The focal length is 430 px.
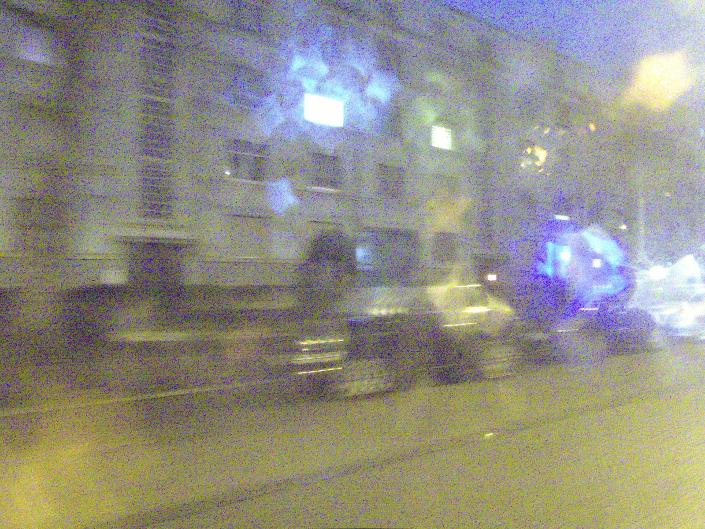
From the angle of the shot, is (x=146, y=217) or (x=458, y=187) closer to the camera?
(x=146, y=217)

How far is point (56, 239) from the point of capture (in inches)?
320

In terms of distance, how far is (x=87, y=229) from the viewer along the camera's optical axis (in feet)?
50.4

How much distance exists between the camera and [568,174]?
95.0ft

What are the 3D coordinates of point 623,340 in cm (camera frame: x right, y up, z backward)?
(554, -148, -868)

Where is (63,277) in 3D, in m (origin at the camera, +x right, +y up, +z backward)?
(-5.41, -0.23, -8.29)

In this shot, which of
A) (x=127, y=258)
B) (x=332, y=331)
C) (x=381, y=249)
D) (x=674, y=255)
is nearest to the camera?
(x=332, y=331)

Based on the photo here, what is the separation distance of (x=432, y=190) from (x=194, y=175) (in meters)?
12.2

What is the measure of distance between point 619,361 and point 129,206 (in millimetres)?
15968

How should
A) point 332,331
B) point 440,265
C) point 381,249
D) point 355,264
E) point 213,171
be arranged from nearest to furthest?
point 332,331 < point 355,264 < point 213,171 < point 440,265 < point 381,249

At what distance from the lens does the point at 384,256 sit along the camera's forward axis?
82.3ft

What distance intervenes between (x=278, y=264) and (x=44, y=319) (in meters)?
11.0

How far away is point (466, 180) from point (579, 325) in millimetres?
17585

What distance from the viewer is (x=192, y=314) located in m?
10.6

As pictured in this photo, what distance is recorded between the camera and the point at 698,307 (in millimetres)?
10309

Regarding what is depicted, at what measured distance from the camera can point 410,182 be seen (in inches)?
878

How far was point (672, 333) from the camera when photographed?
9.96 m

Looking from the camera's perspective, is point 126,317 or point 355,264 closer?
point 126,317

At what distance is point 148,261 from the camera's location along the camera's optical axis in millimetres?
16793

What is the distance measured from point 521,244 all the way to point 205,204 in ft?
61.9

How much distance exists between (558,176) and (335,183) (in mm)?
16653

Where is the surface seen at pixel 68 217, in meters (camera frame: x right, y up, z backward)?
(-5.31, 0.83, -8.31)

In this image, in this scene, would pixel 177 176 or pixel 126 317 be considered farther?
pixel 177 176
